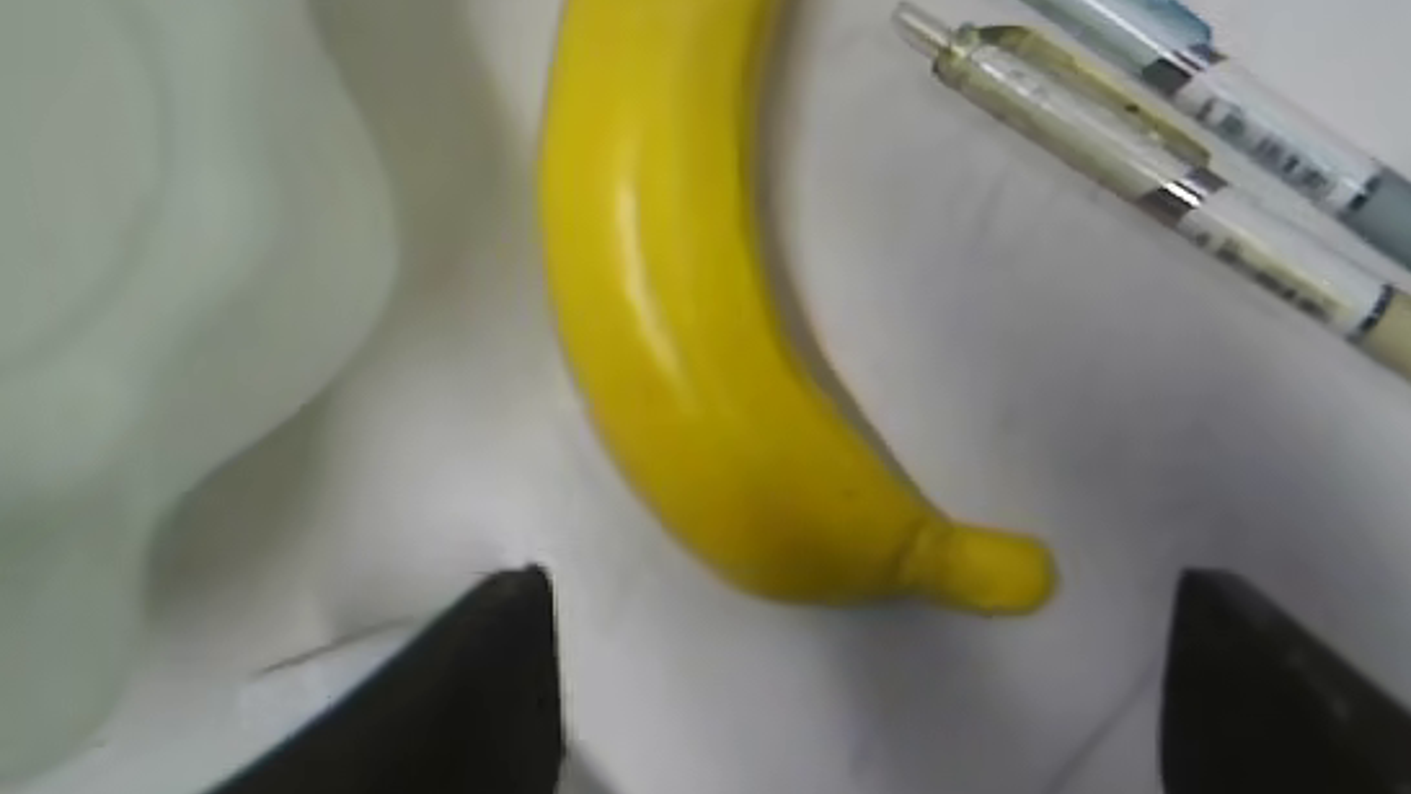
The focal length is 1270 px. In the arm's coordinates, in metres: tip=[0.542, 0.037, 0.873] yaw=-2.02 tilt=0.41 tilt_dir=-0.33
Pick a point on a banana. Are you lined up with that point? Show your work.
Banana: pixel (675, 241)
Where the gripper would land: (873, 561)
Error right in the image ≈ -0.031 m
Error up in the image ≈ 0.050 m
Image right, in the arm's axes = (cos(yaw), sin(yaw)) = (cos(-2.02), sin(-2.02)) = (-0.434, -0.901)
Image up, in the arm's axes = (-sin(yaw), cos(yaw)) = (0.901, -0.434)
Move = error right × image right + error up × image up = -0.031 × (-0.434, -0.901) + 0.050 × (0.901, -0.434) = (0.059, 0.006) m
Target = tip + move = (0.542, 0.037) + (0.059, 0.006) = (0.601, 0.043) m
Distance to move = √(0.059² + 0.006²) = 0.059 m
Lined up (within 0.02 m)? 0.059 ≥ 0.02, so no
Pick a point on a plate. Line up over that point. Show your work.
Plate: pixel (158, 241)
Where the gripper would land: (873, 561)
Error right in the image ≈ -0.128 m
Error up in the image ≈ 0.051 m
Image right, in the arm's axes = (cos(yaw), sin(yaw)) = (cos(-2.02), sin(-2.02)) = (-0.434, -0.901)
Image up, in the arm's axes = (-sin(yaw), cos(yaw)) = (0.901, -0.434)
Move = error right × image right + error up × image up = -0.128 × (-0.434, -0.901) + 0.051 × (0.901, -0.434) = (0.102, 0.093) m
Target = tip + move = (0.542, 0.037) + (0.102, 0.093) = (0.644, 0.130) m
Distance to move = √(0.102² + 0.093²) = 0.138 m
Already lined up (within 0.02 m)? 0.138 ≥ 0.02, so no
